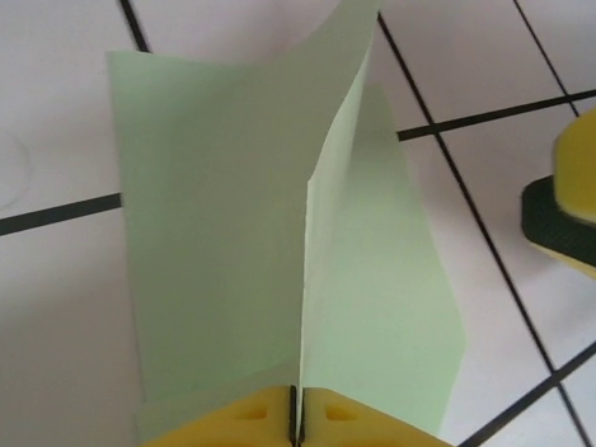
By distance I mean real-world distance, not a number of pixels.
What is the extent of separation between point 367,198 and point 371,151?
0.74 inches

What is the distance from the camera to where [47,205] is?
4.68 inches

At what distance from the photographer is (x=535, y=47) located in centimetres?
25.0

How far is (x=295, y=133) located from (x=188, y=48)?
4.2cm

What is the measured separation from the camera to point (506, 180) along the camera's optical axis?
203mm

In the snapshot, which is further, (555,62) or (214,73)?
(555,62)

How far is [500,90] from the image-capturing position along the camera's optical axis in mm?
223

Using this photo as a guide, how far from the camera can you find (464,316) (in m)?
0.167

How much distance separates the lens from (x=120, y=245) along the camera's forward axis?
124 mm

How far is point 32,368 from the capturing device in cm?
10.6

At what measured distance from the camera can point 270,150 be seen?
0.152m

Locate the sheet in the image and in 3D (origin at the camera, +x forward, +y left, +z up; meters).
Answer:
(229, 227), at (0.138, 0.019, -0.001)

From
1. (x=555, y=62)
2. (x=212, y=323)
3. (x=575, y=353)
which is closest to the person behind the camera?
(x=212, y=323)

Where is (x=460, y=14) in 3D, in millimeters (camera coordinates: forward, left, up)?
(229, -74, 95)

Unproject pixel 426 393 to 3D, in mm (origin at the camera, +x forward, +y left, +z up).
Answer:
(150, -38, -51)

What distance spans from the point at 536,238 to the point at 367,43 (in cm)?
9.9

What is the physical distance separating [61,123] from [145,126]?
21 mm

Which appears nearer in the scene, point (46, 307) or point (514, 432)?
point (46, 307)
